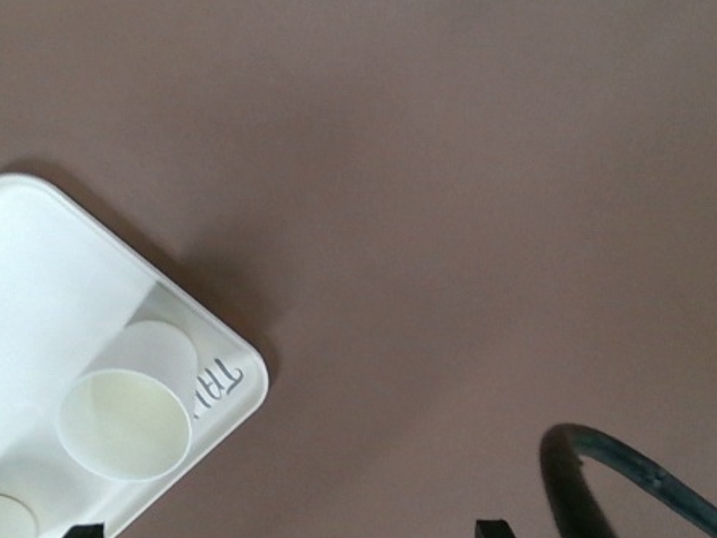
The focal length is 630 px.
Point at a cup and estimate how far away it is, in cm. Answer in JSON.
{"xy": [125, 414], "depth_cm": 38.1}
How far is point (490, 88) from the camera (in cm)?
35.8
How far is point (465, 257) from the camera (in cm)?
40.2
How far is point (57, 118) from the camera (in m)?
0.359
